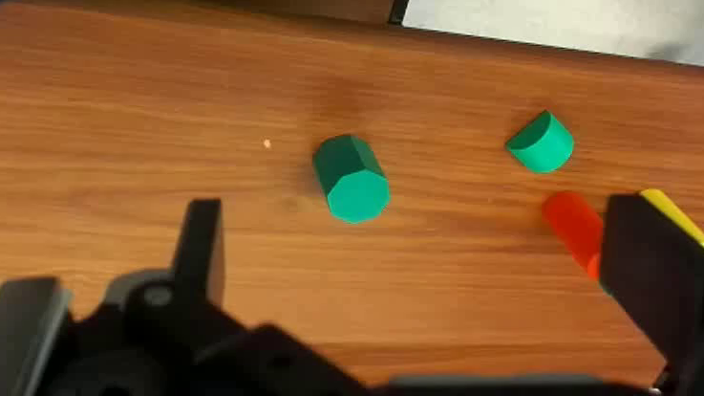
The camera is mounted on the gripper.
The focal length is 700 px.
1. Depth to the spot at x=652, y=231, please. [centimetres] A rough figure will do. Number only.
15
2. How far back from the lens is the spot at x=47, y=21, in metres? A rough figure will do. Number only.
0.35
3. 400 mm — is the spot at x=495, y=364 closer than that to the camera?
no
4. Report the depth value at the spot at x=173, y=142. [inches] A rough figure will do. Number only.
17
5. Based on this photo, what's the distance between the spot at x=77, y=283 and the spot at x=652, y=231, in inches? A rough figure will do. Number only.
16
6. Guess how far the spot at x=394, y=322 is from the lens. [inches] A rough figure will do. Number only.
22
